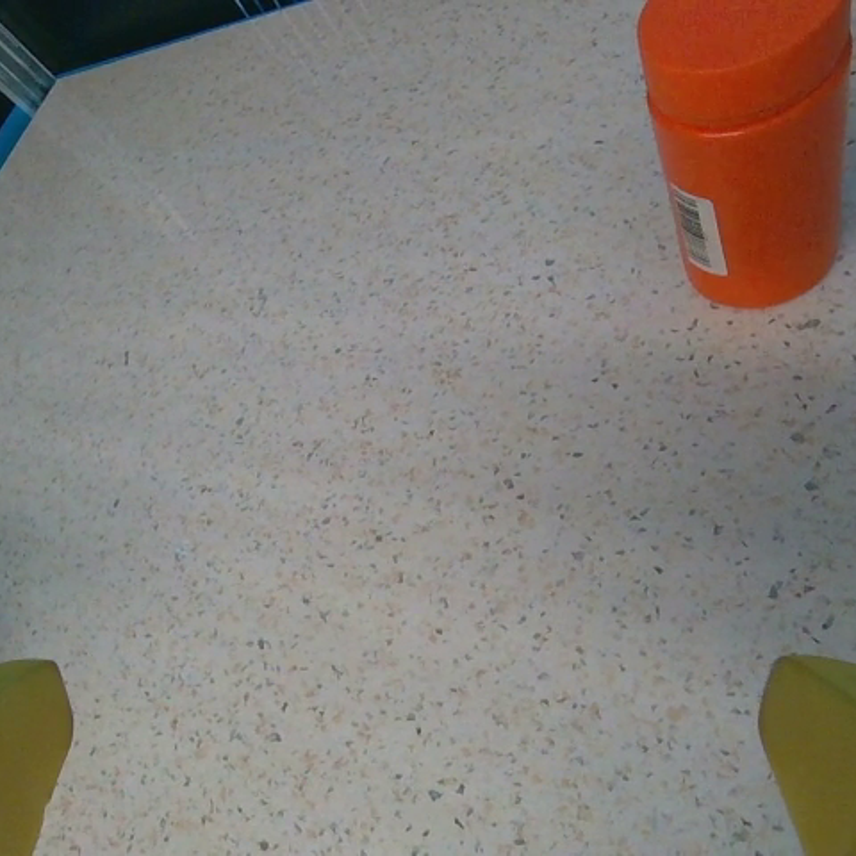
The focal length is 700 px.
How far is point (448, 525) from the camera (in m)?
0.277
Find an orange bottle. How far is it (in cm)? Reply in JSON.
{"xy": [746, 75], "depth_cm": 17.3}
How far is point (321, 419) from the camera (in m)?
0.333
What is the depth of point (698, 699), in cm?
21.0
